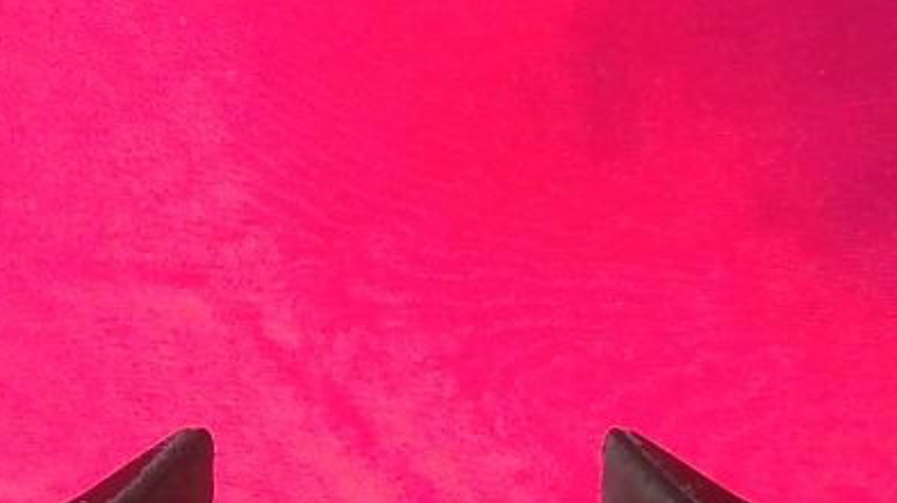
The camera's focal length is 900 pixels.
Query: distance from camera to the crimson fabric at 408,137? Reply in plain English.
Result: The z-distance from the camera to the crimson fabric at 408,137 is 186 mm.
